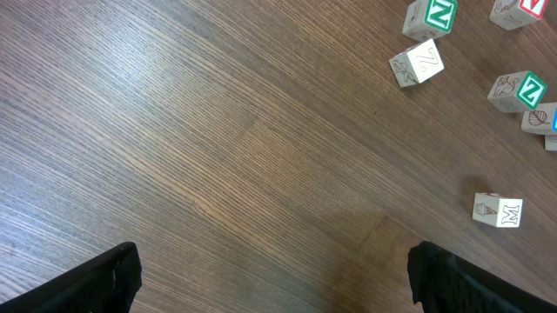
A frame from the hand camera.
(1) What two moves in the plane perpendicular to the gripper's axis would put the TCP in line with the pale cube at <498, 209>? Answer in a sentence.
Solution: It's 22.3 centimeters right and 10.0 centimeters down.
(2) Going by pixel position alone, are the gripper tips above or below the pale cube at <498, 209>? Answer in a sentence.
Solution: The gripper tips appear below the pale cube at <498, 209> in the picture.
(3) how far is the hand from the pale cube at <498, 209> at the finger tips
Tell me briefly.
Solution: Roughly 29.3 centimeters.
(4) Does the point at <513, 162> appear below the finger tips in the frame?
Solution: No.
